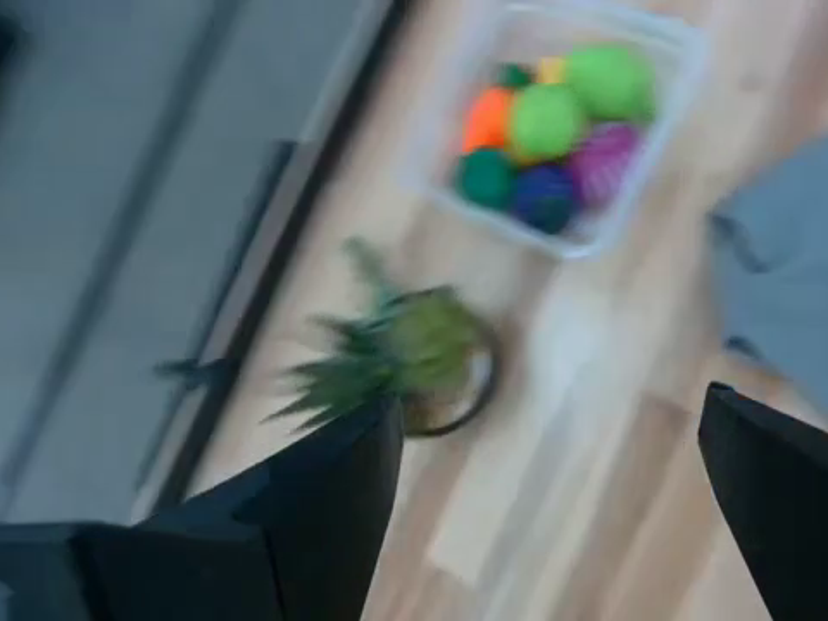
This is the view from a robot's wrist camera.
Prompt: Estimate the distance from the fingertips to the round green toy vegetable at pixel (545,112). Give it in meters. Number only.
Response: 0.303

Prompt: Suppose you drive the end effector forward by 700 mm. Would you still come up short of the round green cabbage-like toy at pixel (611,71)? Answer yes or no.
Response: No.

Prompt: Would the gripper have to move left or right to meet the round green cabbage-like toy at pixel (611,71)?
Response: right

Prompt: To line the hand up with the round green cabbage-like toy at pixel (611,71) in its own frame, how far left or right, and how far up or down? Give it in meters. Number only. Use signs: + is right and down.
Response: +0.067, -0.082

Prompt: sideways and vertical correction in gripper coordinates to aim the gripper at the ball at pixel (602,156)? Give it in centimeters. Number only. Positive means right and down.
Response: +6.3, -2.8

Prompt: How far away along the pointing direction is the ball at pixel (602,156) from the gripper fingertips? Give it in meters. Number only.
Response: 0.302

